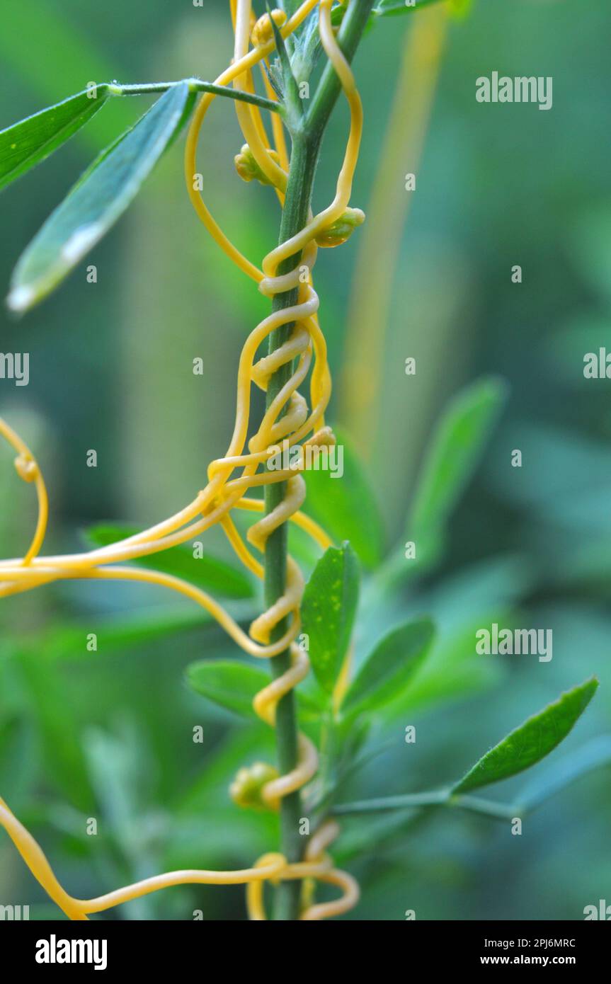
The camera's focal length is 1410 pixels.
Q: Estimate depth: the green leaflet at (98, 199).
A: roughly 4.9 in
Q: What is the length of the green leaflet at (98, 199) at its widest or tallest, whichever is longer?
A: roughly 1.0 in
